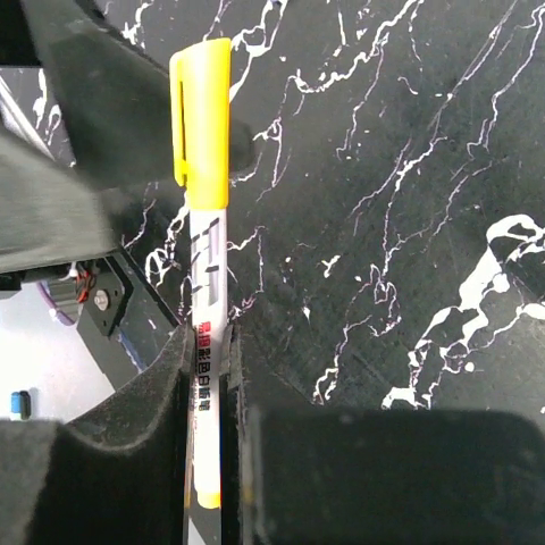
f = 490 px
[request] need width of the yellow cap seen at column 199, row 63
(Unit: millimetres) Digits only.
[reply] 15
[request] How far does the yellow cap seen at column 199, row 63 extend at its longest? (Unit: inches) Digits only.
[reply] 1.6
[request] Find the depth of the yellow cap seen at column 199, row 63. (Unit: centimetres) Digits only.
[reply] 11.7
